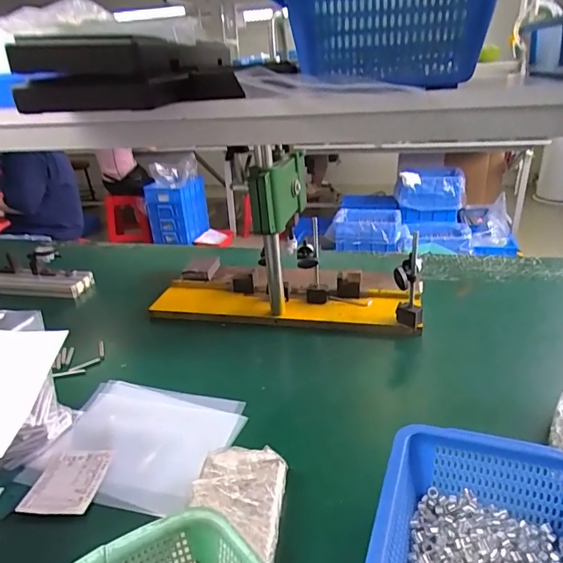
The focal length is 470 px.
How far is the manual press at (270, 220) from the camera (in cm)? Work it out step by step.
Opposite edges: (271, 149), (271, 313)
Physical size ≈ 34.6 cm
Size in the image = 313 − 149 = 164 px
Depth = focal length × physical size ÷ size in the image = 470 × 34.6 ÷ 164 = 99.2 cm
